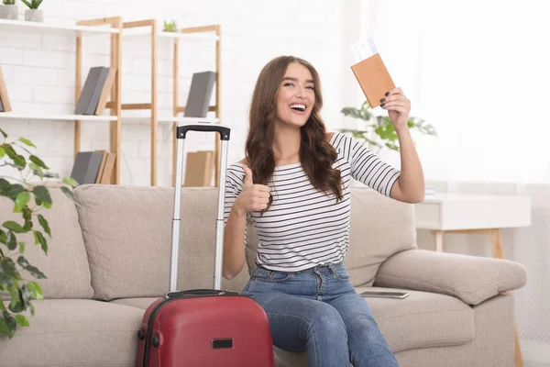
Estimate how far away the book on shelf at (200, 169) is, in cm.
460.9
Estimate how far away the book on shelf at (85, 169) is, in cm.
423.8
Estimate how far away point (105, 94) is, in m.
4.262
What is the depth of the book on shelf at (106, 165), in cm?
423.4
